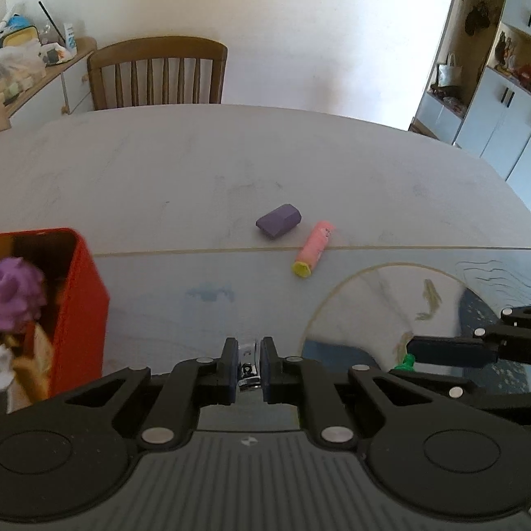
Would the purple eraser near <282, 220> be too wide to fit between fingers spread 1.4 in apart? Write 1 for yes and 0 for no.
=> 0
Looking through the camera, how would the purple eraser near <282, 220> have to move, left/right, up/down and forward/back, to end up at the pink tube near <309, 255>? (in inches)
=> Right 0.8 in, then down 1.2 in, then back 0.8 in
